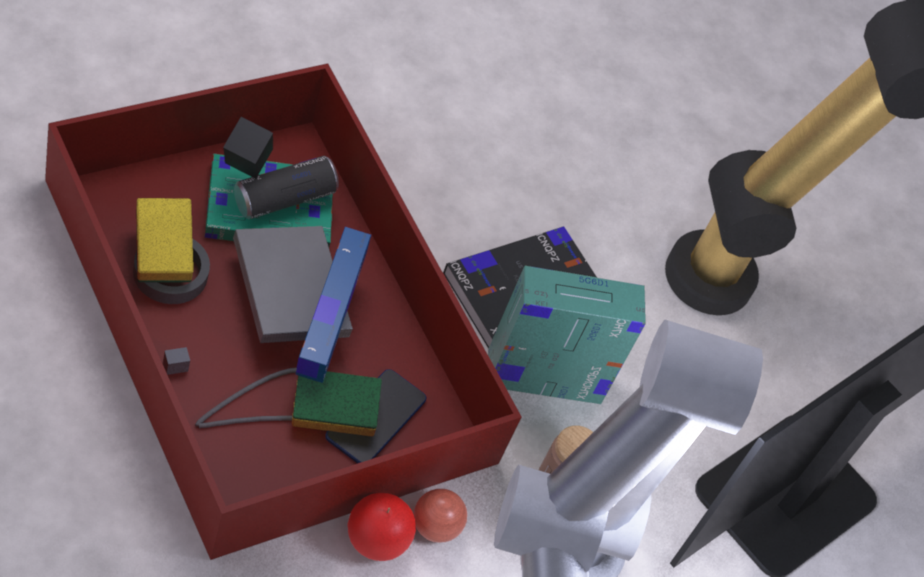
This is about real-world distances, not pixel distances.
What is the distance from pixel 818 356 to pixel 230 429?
850 mm

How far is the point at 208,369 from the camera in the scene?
2282 millimetres

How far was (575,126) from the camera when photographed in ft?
8.763

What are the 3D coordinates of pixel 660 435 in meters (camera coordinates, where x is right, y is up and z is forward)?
(0.202, -0.149, 1.811)

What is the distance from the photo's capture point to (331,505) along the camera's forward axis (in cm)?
216.6

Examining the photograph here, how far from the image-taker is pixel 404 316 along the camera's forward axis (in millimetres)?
2398

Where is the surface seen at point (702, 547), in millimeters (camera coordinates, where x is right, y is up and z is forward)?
(298, -321, 2209)

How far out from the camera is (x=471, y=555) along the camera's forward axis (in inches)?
87.30

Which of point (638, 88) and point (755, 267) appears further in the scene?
point (638, 88)

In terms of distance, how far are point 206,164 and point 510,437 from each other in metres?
0.594

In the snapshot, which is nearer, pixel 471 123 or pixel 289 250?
pixel 289 250

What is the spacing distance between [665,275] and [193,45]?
76.1 cm

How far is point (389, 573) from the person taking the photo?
2178 mm

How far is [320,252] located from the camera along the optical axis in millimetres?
2367

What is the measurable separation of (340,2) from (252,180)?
45.4 cm

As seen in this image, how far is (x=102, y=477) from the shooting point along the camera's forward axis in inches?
85.24

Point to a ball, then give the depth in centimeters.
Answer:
(440, 515), 216.8 centimeters

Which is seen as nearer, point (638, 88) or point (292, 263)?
point (292, 263)
